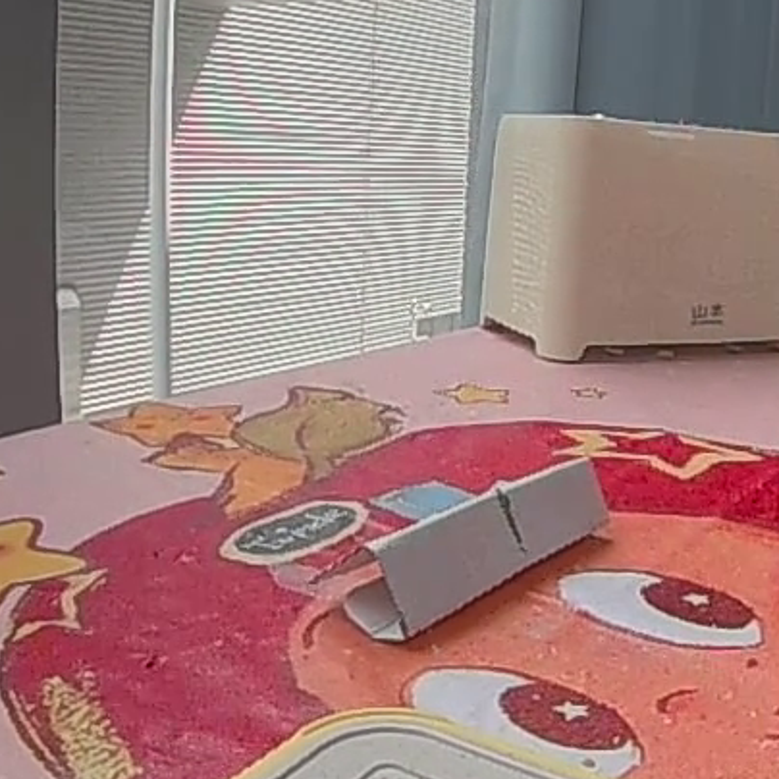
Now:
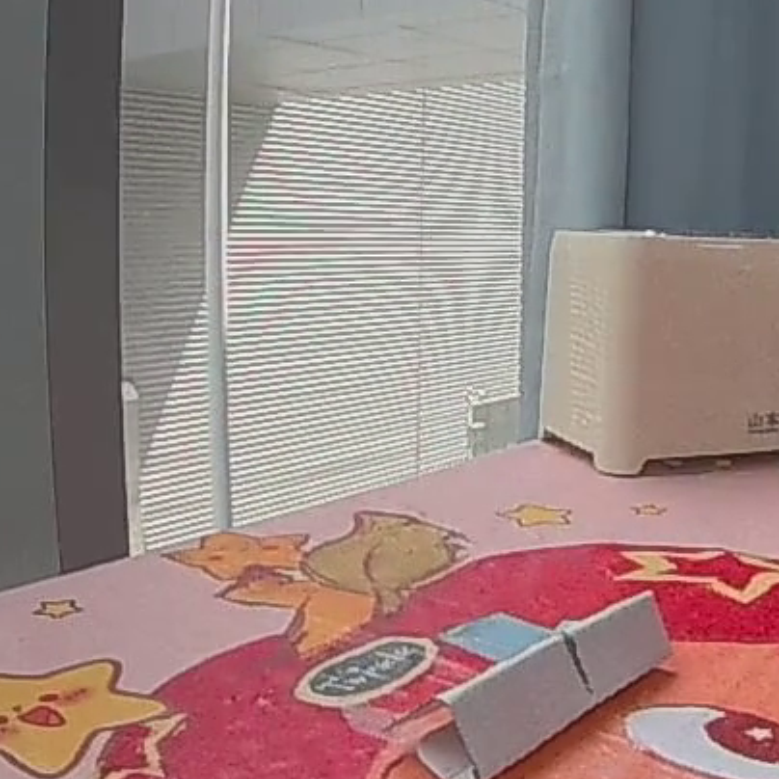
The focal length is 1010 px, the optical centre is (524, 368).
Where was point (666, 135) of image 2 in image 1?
[618, 41]
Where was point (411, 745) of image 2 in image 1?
[337, 600]
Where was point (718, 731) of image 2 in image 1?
[654, 595]
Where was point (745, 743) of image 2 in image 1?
[682, 607]
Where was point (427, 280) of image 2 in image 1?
[373, 199]
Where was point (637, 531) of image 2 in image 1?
[576, 411]
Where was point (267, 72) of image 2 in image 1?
out of view
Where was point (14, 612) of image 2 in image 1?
out of view
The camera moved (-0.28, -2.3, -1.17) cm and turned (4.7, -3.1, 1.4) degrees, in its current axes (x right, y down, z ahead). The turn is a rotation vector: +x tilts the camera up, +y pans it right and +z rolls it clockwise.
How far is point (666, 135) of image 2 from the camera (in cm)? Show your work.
Same point in image 1: (618, 41)
Lens distortion: too large to triangulate
Depth ≈ 115.2 cm
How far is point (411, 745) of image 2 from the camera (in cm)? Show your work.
Same point in image 1: (337, 600)
Lens distortion: too large to triangulate
Depth ≈ 30.6 cm
